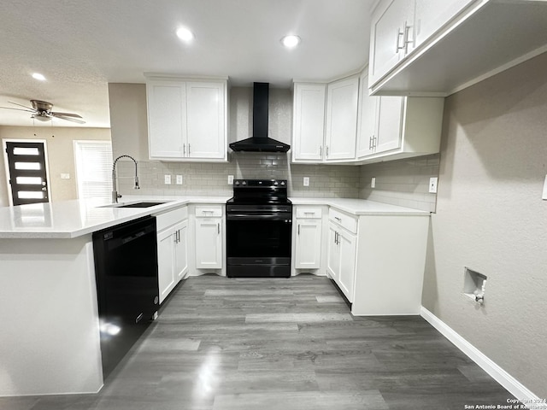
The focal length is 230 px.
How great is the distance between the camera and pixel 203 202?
2.65 m

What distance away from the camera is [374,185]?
2814 mm

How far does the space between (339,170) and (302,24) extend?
1.89 metres

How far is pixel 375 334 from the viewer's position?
5.68 feet

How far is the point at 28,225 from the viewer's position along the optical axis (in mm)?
1134

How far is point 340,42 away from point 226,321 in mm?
2553

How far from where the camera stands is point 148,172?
3.11 metres

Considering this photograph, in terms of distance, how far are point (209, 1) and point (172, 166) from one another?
6.71ft

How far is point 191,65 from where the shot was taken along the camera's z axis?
2432mm

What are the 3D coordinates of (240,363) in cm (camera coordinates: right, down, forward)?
(-21, 100, 144)

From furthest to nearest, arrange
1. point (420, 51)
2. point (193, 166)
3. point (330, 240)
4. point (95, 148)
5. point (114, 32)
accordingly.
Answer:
1. point (95, 148)
2. point (193, 166)
3. point (330, 240)
4. point (114, 32)
5. point (420, 51)

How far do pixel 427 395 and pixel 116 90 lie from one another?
4.20 m

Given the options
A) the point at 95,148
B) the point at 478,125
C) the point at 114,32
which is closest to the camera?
the point at 478,125

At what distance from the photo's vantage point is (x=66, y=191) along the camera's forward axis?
5879 mm

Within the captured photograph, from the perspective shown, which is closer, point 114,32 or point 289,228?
point 114,32

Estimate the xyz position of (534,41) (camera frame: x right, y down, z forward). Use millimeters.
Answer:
(1215, -762, 1059)

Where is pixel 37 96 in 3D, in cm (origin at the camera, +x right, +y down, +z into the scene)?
(-367, -168, 354)

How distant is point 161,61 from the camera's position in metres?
2.35

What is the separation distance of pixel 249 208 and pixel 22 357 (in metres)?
1.91

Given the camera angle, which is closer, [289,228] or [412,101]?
[412,101]

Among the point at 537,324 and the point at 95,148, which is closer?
the point at 537,324

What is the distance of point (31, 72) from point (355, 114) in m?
3.76

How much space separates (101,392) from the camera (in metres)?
1.23
